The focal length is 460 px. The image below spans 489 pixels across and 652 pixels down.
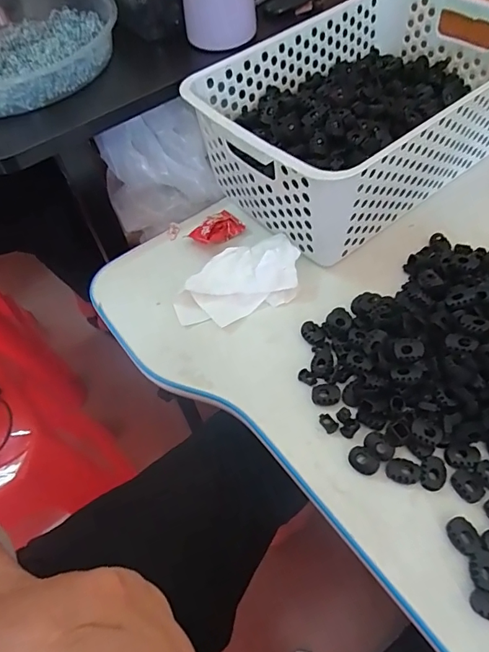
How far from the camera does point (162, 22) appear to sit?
0.512 metres

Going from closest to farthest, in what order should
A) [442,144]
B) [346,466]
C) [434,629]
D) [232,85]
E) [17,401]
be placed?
[434,629]
[346,466]
[442,144]
[232,85]
[17,401]

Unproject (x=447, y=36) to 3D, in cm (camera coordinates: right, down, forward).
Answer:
(22.9, -32.5, 53.0)

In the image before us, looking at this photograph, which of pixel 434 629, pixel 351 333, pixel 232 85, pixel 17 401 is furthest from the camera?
pixel 17 401

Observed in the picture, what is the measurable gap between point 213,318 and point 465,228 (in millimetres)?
259

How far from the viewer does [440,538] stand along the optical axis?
0.941ft

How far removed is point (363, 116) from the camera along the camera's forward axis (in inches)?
16.78

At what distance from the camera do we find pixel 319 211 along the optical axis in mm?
376

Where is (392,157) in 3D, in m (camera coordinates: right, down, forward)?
(0.115, -0.130, 0.362)

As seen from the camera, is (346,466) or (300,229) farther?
(300,229)

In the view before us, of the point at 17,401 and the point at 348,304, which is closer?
the point at 348,304

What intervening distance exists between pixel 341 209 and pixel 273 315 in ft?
0.345

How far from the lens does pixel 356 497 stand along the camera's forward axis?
0.307m

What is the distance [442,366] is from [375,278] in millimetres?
117

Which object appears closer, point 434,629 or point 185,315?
point 434,629

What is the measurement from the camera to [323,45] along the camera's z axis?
514 millimetres

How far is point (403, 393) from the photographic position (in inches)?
12.84

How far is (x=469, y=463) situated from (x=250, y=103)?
40.4 centimetres

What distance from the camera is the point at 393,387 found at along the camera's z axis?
331 millimetres

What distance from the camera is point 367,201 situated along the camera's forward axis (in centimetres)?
38.6

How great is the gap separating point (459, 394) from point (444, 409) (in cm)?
1.5

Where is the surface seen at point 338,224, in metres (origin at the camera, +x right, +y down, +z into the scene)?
(0.079, -0.084, 0.387)

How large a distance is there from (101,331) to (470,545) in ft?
3.731
